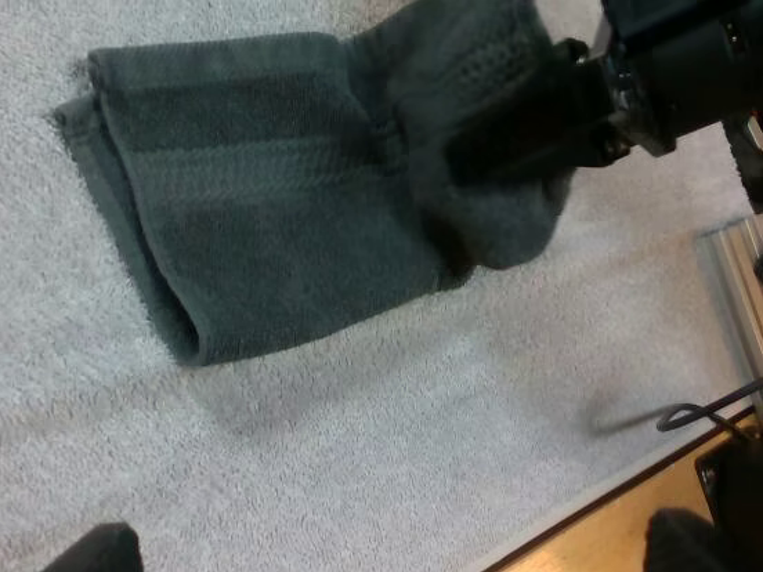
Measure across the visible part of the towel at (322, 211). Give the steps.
Physical size ≈ 15.2 cm
Endpoints: (296, 35), (340, 328)
Size in the image = √((340 − 296)² + (328 − 35)²) = 296 px
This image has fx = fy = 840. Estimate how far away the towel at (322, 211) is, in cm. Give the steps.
Distance from the camera = focal length × physical size / size in the image = 840 × 15.2 / 296 = 43.1 cm
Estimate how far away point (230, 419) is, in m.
0.37
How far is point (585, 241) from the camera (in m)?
0.53
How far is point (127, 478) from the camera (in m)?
0.34
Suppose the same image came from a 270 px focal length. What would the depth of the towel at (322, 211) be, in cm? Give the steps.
Distance from the camera = focal length × physical size / size in the image = 270 × 15.2 / 296 = 13.9 cm
